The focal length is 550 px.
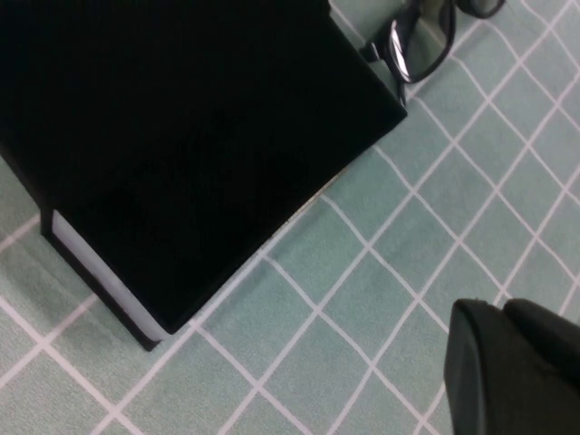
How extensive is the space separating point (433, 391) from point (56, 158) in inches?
8.28

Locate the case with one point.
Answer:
[180,153]

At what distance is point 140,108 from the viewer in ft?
0.692

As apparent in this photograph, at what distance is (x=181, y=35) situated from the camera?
220 mm

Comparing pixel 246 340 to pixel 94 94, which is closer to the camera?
pixel 94 94

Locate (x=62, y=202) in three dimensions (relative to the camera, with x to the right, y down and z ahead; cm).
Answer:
(-8.0, -0.8, 19.7)

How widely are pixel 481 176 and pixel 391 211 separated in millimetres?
74

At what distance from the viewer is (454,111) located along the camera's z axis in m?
0.346

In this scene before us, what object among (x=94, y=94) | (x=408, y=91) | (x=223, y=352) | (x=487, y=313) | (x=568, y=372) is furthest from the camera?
(x=408, y=91)

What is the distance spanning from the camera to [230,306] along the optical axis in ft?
0.820

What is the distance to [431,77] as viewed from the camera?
347mm

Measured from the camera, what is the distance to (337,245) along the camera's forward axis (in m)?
0.281

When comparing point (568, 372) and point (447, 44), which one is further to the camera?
point (447, 44)

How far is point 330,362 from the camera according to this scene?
0.262 metres

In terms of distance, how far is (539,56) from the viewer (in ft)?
1.280

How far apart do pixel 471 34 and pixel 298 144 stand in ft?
0.634

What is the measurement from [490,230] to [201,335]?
0.186 m

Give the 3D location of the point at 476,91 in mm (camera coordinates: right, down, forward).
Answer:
(124, -87, 359)
